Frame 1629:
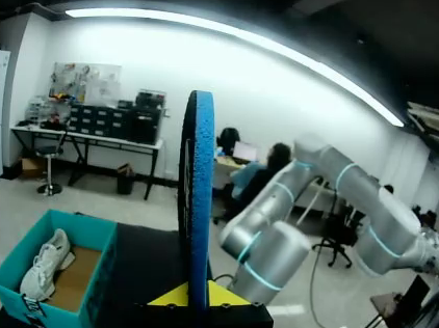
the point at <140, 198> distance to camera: 2.78 metres.
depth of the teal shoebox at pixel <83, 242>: 0.67 metres.
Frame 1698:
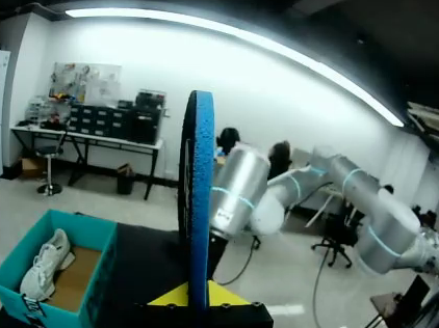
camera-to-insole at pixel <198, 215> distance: 0.07 metres.
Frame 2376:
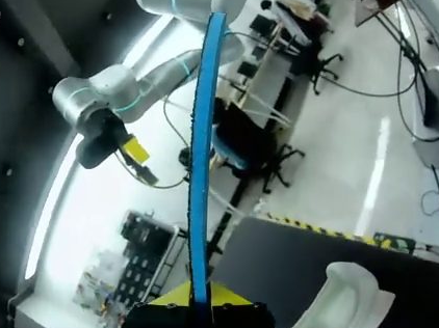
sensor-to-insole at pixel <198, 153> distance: 0.08 metres.
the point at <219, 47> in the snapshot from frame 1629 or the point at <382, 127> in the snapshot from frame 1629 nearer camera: The point at <219, 47> in the snapshot from frame 1629.
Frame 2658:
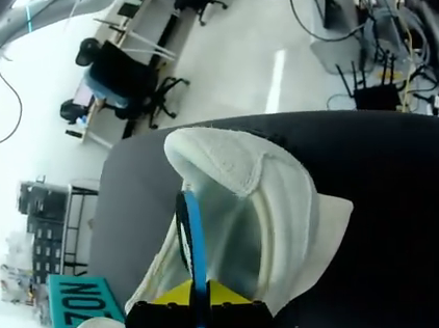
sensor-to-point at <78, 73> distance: 2.37 metres.
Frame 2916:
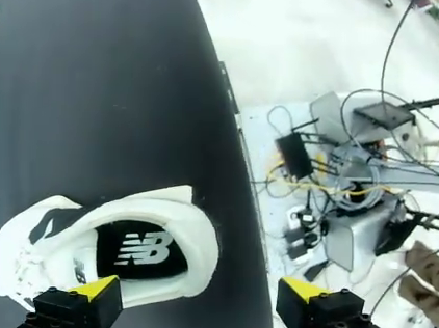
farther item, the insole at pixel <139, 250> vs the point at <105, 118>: The point at <105, 118>.
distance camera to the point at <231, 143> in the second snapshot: 3.14 metres.
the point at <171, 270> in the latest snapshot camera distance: 0.18 metres.
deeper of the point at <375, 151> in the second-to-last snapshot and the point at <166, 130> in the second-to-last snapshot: The point at <166, 130> in the second-to-last snapshot.
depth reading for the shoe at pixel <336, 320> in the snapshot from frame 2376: 0.20 metres.
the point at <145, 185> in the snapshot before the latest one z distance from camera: 0.39 metres.
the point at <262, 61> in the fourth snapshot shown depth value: 1.42 metres.
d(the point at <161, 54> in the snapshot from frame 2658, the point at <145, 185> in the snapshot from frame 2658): 2.77 metres.
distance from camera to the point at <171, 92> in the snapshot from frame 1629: 2.90 metres.
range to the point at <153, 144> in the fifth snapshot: 0.23 metres.
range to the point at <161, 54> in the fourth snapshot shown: 2.62 metres.
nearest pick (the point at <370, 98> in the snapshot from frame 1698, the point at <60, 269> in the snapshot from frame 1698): The point at <60, 269> in the snapshot from frame 1698.
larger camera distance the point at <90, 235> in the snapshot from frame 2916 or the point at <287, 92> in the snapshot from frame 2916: The point at <287, 92> in the snapshot from frame 2916.
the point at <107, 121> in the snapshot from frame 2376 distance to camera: 0.33 metres.
